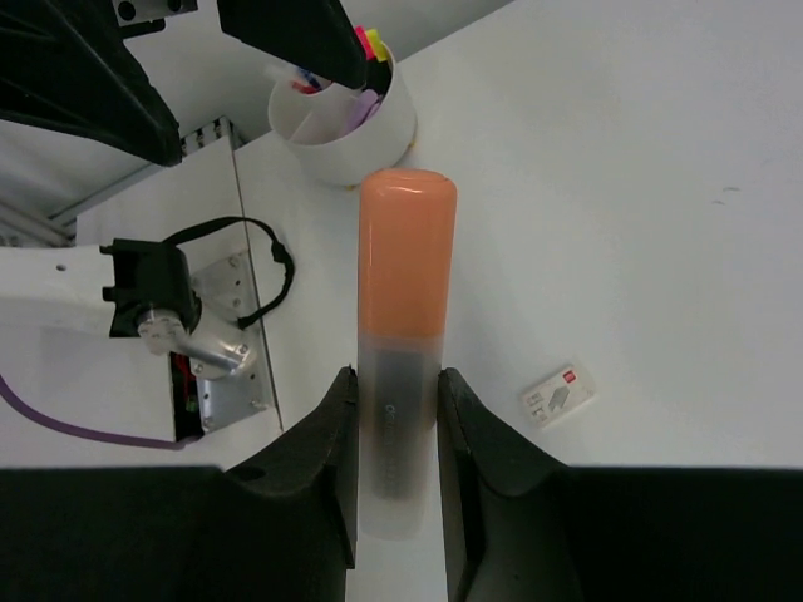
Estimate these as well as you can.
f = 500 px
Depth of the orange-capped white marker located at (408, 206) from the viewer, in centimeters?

11.7 centimeters.

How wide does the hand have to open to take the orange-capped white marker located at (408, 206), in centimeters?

2.2 centimeters.

